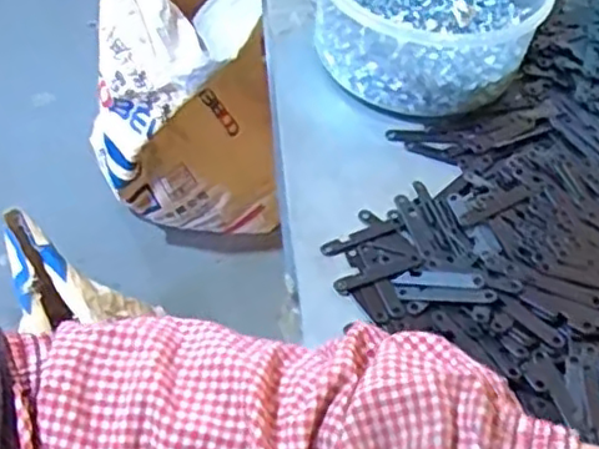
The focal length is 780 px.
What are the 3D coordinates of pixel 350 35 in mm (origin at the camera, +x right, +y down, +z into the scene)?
(32, -120, 499)

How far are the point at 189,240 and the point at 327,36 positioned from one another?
101.3 cm

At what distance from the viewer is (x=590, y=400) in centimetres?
37.8

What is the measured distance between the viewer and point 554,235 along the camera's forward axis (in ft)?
1.414

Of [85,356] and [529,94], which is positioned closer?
[85,356]

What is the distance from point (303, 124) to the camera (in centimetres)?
50.0

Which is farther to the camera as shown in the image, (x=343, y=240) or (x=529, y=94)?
(x=529, y=94)

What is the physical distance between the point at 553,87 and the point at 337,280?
0.229 meters

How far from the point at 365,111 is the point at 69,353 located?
0.271 metres

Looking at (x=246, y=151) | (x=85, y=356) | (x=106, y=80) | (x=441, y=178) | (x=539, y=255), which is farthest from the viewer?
(x=246, y=151)

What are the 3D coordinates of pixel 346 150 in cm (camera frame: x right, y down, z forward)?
(2.9, -4.6, 48.7)

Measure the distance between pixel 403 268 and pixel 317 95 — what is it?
149 millimetres

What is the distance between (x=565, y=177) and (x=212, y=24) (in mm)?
740

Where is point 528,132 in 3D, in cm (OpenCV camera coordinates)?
(14.5, -5.8, 49.8)

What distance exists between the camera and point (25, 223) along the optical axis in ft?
3.553

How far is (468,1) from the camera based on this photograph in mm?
541

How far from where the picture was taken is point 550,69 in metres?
0.548

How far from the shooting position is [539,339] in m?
0.395

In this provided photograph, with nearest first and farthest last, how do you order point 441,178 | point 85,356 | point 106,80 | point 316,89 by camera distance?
point 85,356, point 441,178, point 316,89, point 106,80

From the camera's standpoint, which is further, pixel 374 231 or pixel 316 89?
pixel 316 89

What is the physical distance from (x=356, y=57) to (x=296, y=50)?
0.069 meters

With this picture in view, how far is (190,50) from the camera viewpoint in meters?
1.031

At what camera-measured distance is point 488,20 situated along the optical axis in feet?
1.735
